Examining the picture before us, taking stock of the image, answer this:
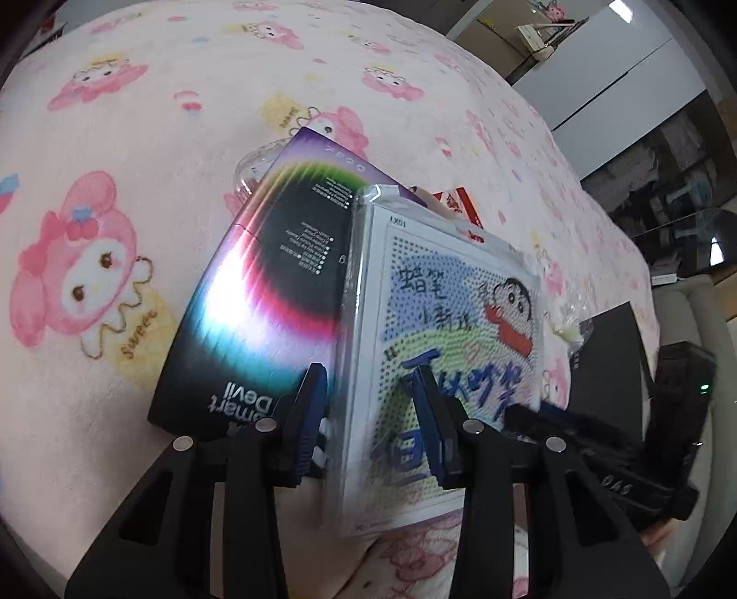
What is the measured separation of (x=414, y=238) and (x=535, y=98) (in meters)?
1.918

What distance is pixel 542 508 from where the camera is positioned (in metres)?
0.047

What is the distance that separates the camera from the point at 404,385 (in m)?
0.121

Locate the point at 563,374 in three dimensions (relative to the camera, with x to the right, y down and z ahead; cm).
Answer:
(23.3, 8.8, 27.1)

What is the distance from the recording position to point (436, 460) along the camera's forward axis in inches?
2.85

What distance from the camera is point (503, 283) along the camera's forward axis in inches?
6.52

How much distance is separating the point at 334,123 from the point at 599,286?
655 millimetres

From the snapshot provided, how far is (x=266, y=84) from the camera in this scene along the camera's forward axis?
16.6 cm

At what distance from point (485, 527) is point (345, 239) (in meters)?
0.128

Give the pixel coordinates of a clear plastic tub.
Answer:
[251,168]

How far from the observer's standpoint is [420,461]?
0.386 feet

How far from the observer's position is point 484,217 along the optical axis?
26.5cm

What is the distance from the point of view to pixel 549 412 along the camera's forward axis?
6.73 inches

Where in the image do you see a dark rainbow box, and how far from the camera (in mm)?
(271, 285), 115 mm

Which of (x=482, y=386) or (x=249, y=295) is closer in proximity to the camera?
(x=249, y=295)

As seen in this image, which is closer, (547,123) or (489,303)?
(489,303)

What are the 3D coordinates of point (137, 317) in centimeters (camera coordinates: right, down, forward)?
(-9.2, 0.7, 8.6)

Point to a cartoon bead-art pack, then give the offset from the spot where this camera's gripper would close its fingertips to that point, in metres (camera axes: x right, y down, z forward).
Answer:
[456, 350], offset (0.045, -0.009, 0.007)

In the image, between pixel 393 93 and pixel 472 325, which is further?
pixel 393 93

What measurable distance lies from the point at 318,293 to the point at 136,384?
0.294 feet
